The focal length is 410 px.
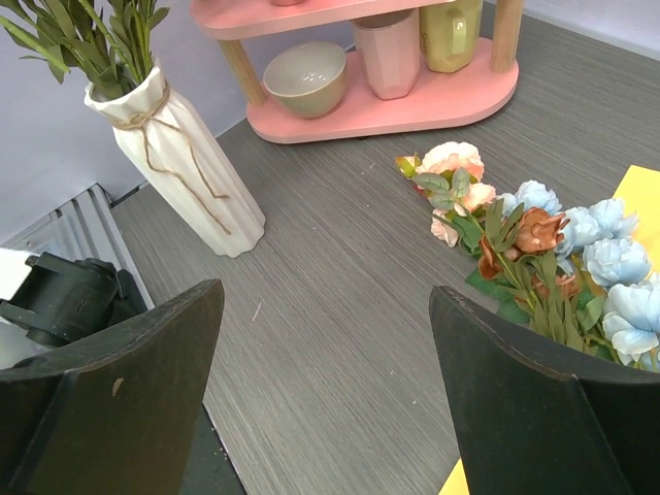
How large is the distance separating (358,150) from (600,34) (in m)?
0.383

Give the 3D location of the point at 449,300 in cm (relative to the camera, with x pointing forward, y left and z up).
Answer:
(12.8, -3.7, -1.7)

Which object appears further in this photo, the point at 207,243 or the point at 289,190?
the point at 289,190

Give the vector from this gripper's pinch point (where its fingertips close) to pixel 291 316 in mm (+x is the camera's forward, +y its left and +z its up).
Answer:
(303, 42, -59)

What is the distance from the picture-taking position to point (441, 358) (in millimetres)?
136

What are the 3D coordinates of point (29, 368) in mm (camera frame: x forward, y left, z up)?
(70, 53, -21)

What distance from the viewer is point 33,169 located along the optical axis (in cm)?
60.7

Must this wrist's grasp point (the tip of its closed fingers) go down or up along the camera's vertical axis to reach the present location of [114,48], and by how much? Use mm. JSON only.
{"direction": "up", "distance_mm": 172}

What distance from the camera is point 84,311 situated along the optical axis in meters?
0.375

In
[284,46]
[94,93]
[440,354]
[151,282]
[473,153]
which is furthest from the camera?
[284,46]

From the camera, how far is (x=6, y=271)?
0.359 meters

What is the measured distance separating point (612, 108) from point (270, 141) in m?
0.448

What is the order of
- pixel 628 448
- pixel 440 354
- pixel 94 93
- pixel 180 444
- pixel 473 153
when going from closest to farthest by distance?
pixel 628 448 < pixel 180 444 < pixel 440 354 < pixel 94 93 < pixel 473 153

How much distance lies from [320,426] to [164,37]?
1.871ft

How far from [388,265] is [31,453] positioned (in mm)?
410

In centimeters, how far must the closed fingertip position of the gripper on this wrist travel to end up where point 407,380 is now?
27.0

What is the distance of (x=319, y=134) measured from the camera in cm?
56.2

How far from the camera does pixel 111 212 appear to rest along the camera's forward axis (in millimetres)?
622

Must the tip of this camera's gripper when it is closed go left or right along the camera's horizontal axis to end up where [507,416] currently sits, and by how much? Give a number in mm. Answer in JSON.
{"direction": "right", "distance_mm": 41}

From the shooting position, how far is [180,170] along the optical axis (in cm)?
38.5

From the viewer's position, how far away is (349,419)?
1.246 ft

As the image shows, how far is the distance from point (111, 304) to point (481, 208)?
38.9 centimetres

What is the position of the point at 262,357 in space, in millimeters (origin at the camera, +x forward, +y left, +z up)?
(435, 74, -119)

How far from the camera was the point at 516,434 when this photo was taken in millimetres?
82

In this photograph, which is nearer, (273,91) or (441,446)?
(441,446)

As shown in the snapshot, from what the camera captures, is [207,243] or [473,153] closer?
[473,153]

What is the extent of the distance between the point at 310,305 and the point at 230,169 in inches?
6.86
